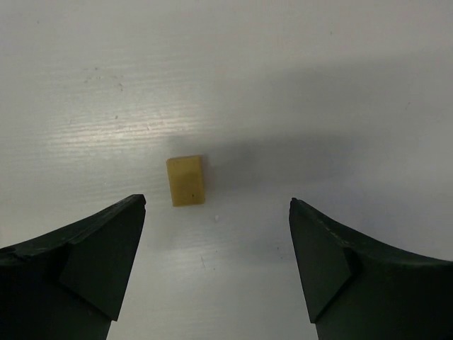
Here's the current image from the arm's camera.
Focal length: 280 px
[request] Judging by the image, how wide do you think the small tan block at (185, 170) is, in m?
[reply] 0.023 m.
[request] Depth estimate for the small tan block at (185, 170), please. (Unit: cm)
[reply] 18.5 cm.
